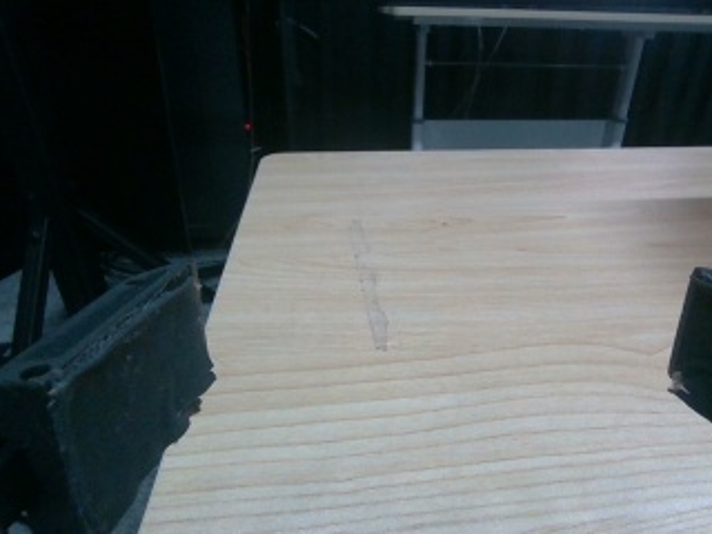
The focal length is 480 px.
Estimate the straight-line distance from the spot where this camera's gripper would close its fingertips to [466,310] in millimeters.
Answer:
83

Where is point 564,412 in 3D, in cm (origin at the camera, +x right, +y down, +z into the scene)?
(6.7, 4.7, 14.9)

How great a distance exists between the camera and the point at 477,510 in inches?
4.77

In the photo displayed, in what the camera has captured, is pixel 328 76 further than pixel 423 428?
Yes

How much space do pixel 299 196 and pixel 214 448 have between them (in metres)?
0.170

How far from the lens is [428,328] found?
0.182 meters

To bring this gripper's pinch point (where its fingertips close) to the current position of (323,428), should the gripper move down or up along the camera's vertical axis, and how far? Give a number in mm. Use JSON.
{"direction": "down", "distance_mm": 39}

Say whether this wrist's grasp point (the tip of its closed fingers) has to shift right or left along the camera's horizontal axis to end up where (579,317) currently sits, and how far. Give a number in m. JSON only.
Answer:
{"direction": "right", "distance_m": 0.073}

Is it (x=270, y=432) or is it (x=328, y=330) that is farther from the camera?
(x=328, y=330)

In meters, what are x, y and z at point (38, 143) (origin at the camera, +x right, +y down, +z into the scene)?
(-0.315, -0.123, 0.506)

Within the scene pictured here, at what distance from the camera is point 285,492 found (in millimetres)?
122

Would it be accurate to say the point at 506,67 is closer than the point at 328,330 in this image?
No

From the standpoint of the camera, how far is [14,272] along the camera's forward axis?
944mm

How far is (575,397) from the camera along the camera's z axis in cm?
15.5

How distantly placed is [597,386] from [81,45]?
91.7 cm

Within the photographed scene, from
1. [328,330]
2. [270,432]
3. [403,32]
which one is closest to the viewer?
[270,432]

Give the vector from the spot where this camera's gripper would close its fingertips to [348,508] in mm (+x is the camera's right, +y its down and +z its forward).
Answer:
(-20, 52, 7)

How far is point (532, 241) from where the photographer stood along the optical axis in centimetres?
24.2

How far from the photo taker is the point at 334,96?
106.5 cm

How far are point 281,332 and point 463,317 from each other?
0.229 ft

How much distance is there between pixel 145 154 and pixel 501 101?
31.34 inches

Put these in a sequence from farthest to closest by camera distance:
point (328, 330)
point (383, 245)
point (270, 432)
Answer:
point (383, 245)
point (328, 330)
point (270, 432)

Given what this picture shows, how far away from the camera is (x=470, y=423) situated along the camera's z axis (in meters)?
0.144

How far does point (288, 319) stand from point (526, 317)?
94 millimetres

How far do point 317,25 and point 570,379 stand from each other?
988 millimetres

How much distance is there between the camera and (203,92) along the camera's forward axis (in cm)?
89.5

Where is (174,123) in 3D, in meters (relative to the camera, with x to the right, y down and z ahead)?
(-0.330, -0.263, 0.912)
